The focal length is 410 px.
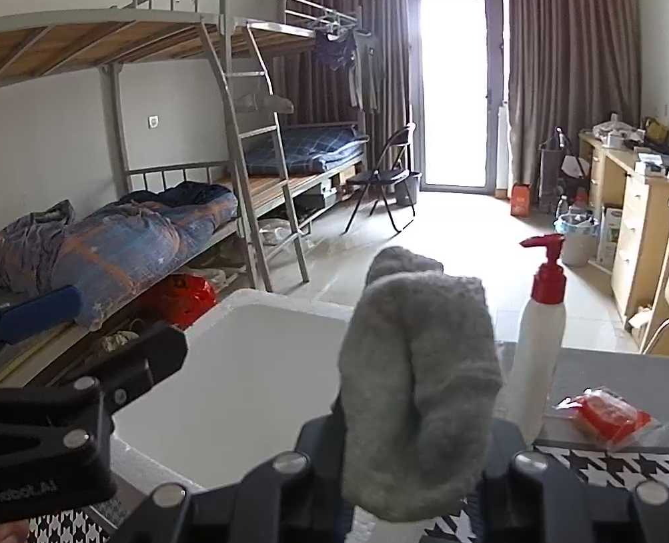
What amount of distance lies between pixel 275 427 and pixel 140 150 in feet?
8.945

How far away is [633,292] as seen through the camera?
1490mm

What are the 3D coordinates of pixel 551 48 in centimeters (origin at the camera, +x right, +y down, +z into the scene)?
(176.8, -195.5, 276.5)

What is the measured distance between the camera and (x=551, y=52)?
109.61 inches

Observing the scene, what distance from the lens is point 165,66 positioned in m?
2.545

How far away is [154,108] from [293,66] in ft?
5.683

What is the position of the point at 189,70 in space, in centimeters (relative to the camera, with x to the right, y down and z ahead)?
(-119.0, -153.4, 277.4)

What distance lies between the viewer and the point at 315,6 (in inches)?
99.82

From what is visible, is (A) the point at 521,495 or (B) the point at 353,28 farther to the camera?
(B) the point at 353,28

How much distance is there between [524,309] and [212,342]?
0.774ft

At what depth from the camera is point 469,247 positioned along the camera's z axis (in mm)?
2623

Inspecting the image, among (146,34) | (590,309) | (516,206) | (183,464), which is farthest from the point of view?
(516,206)

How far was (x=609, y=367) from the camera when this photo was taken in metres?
0.395

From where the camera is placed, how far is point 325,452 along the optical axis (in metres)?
0.086

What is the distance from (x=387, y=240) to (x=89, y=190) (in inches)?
80.69

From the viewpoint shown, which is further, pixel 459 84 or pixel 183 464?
pixel 459 84

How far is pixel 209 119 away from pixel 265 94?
1360 millimetres

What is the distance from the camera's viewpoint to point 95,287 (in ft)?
3.853

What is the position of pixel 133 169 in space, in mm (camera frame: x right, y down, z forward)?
(-1384, -679, 2478)

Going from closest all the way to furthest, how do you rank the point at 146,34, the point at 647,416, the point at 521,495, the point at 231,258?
the point at 521,495, the point at 647,416, the point at 146,34, the point at 231,258

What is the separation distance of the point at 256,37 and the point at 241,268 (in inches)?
57.27

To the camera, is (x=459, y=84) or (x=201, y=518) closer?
(x=201, y=518)

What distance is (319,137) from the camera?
3496 mm
